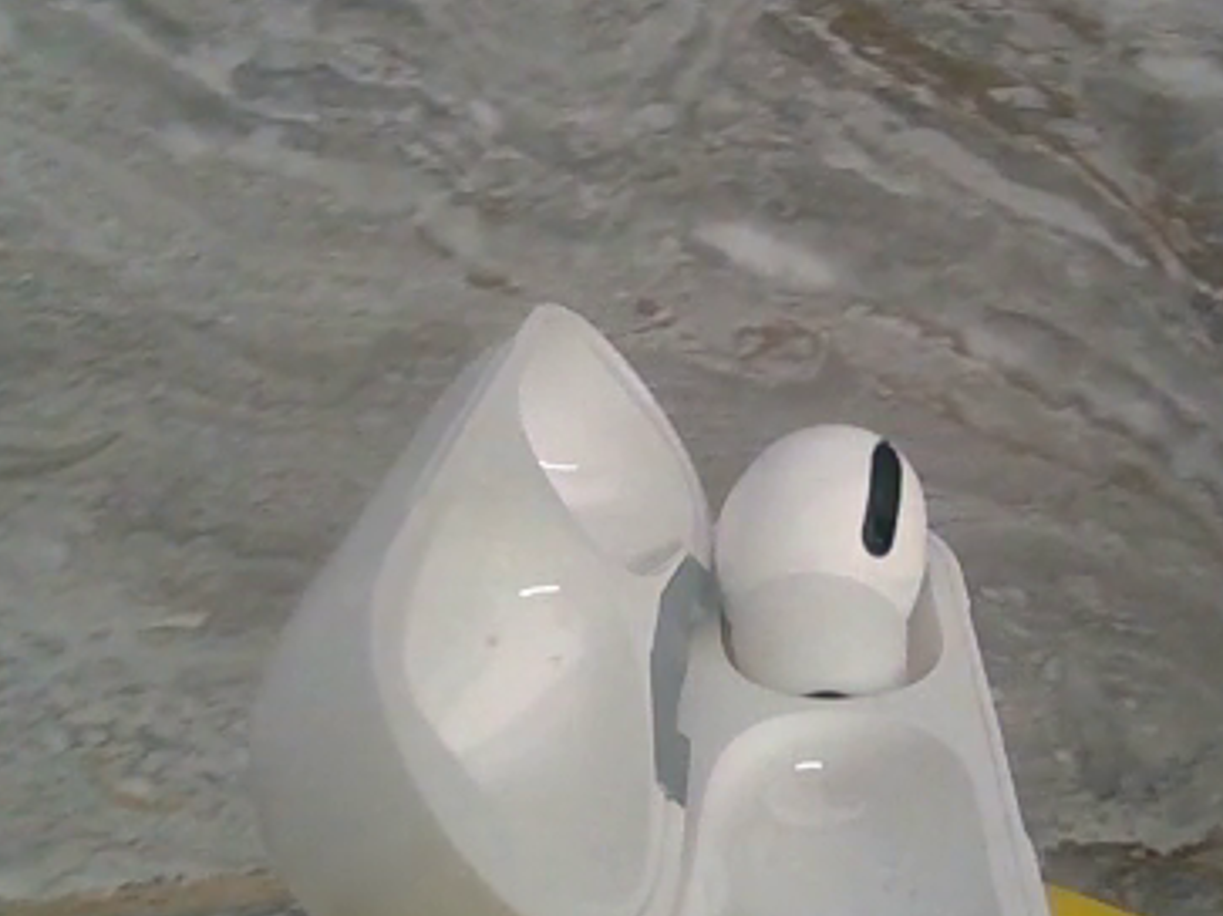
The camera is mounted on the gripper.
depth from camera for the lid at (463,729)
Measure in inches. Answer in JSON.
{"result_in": 2.4}
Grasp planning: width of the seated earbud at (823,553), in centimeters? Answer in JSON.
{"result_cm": 1.3}
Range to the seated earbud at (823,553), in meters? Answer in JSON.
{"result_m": 0.078}
